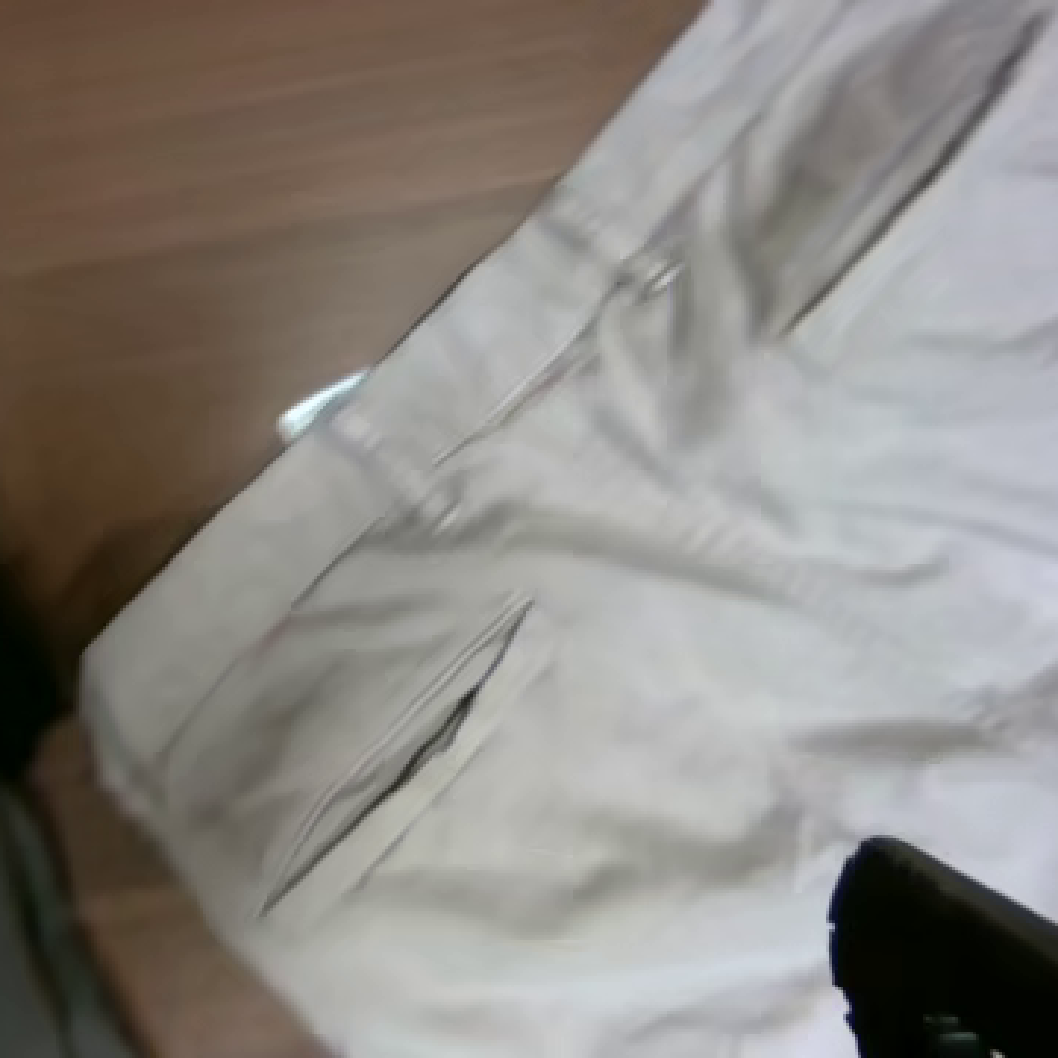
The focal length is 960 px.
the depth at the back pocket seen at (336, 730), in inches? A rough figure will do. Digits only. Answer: 13
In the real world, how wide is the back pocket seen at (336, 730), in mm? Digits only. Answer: 83
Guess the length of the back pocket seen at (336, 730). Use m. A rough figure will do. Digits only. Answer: 0.13
